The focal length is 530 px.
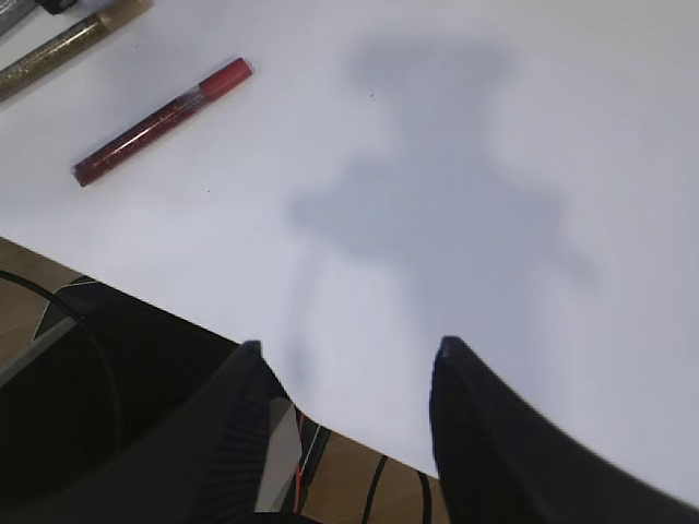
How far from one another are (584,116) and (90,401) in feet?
1.88

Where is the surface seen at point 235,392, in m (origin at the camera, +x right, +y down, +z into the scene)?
(-0.020, 0.026, 0.092)

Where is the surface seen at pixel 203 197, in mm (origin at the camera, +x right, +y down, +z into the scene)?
(-95, -29, 344)

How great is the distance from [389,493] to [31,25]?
39.56 inches

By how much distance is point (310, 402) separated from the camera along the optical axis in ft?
1.09

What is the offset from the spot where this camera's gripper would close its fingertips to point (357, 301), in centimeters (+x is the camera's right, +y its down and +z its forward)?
(0.5, 1.2, 21.4)

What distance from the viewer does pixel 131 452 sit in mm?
76

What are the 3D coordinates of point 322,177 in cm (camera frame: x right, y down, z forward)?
(-1.9, -4.1, 34.2)

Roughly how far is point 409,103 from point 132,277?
8.19 inches

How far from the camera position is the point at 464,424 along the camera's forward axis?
9.3 cm

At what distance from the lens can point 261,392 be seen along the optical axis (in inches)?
4.29

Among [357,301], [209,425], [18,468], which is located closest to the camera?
[209,425]

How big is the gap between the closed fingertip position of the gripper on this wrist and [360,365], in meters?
0.22

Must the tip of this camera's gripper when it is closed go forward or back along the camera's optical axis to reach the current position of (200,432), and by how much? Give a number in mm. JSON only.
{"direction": "back", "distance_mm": 41}

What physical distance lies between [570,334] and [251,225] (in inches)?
8.23

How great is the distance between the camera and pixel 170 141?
347 mm

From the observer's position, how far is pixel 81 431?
1.909 feet

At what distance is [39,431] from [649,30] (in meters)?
0.65

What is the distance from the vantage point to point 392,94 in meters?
0.34

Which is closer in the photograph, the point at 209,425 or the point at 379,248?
the point at 209,425

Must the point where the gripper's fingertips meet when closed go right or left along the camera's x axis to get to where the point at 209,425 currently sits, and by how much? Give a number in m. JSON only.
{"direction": "left", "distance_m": 0.021}

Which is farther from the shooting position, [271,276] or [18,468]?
[18,468]

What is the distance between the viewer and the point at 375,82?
344 mm

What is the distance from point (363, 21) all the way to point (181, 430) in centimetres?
31.8

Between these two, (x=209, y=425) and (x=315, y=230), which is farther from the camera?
(x=315, y=230)

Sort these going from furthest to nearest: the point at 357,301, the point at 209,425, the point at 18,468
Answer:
the point at 18,468 → the point at 357,301 → the point at 209,425

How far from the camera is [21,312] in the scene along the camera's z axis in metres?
1.11
